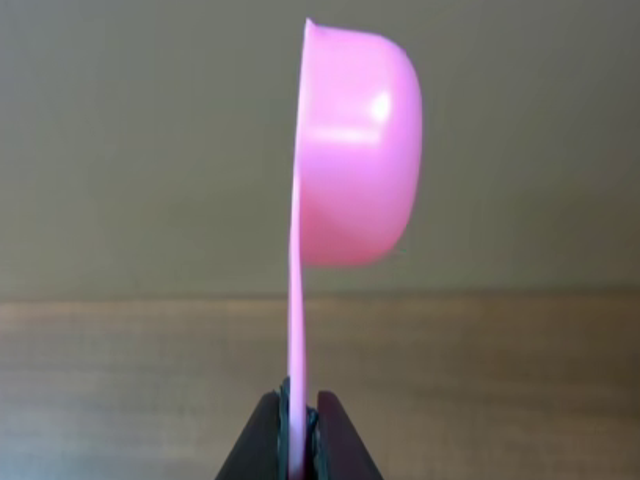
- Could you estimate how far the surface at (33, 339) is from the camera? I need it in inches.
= 20.8
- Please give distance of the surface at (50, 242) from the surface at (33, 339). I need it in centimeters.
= 10.8
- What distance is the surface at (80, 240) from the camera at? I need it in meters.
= 0.506
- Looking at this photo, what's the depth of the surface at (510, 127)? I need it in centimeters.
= 39.1
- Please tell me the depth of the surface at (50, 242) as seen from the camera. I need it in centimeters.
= 51.0
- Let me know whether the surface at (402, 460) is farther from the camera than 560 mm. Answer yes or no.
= No.
